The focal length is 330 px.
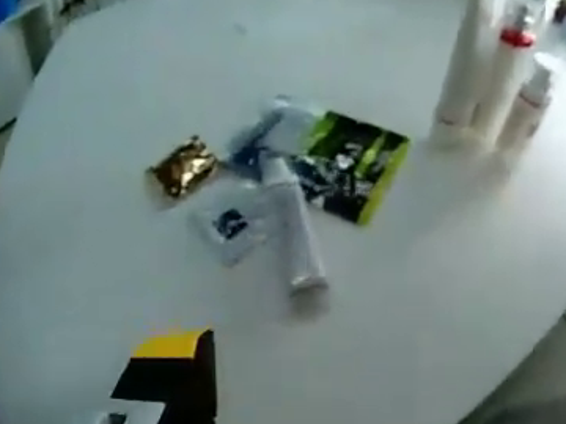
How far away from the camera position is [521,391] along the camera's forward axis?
15.7cm

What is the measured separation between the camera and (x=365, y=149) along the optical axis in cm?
30.1

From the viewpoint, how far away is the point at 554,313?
18.2cm

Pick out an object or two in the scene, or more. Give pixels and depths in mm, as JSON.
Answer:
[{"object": "gold sachet", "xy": [181, 168], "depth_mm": 303}, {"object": "red collar", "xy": [516, 38], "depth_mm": 211}, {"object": "white sachet", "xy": [231, 225], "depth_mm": 263}, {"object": "green sachet", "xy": [354, 162], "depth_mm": 292}, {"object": "small white bottle", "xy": [530, 107], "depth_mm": 220}, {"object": "blue packet", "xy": [260, 134], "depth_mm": 325}]

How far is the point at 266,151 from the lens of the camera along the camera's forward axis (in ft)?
1.010

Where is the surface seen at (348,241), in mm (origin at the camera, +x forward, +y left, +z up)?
(246, -48, -22)

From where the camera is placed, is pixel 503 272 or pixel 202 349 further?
pixel 503 272

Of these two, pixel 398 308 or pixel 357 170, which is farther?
pixel 357 170

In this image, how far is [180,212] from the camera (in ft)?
0.911

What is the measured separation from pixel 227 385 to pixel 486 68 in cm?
32.3

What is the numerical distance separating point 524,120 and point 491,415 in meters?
0.249

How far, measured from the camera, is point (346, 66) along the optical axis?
407 mm

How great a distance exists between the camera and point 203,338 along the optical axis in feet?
0.342

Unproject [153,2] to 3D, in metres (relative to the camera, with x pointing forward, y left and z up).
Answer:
(0.714, 0.392, 0.522)

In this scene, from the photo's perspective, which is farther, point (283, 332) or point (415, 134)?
point (415, 134)

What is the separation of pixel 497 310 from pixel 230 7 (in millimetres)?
699

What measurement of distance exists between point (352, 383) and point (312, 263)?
0.264 feet

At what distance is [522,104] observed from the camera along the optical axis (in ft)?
0.739
